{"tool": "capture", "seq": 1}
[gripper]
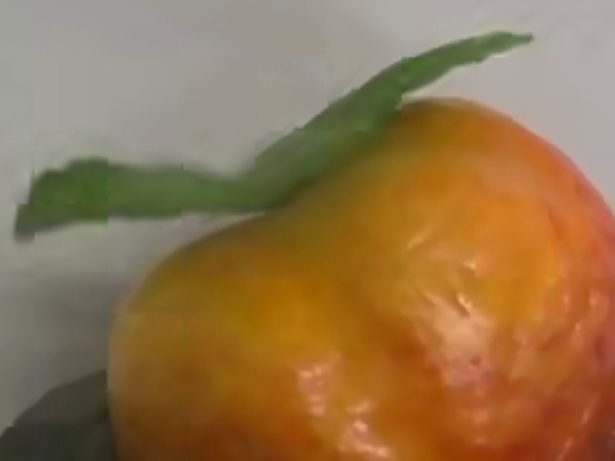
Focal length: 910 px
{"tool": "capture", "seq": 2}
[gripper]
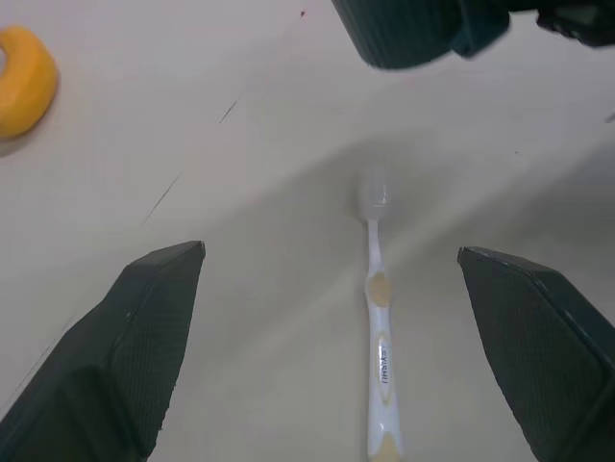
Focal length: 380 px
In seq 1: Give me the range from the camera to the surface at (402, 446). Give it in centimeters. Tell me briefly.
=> Estimated at 7.0 centimetres.
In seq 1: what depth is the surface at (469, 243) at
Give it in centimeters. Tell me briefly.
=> Around 7.5 centimetres.
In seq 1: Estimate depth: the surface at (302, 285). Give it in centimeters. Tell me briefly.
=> Close to 7.4 centimetres.
